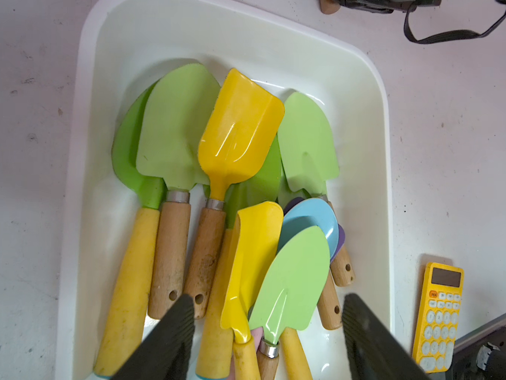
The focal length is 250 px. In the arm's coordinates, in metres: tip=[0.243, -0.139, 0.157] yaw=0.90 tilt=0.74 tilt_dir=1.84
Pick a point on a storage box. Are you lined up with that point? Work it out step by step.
Storage box: at (383, 142)
Where the gripper would land if it went straight down: (196, 250)
Error right in the picture ≈ 0.163 m
Error up in the picture ≈ 0.087 m
Picture right, in the arm's axes = (cos(yaw), sin(yaw)) = (cos(0.90), sin(0.90)) = (0.622, 0.783)
Picture up, in the arm's axes = (-sin(yaw), cos(yaw)) = (-0.783, 0.622)
Move = error right * picture right + error up * picture up = 0.163 * (0.622, 0.783) + 0.087 * (-0.783, 0.622) = (0.033, 0.182) m
New position = tip + move = (0.243, -0.139) + (0.033, 0.182) = (0.276, 0.043) m
Length of the move = sqrt(0.033^2 + 0.182^2) = 0.185 m
Lined up (within 0.02 m)? 0.185 >= 0.02, so no
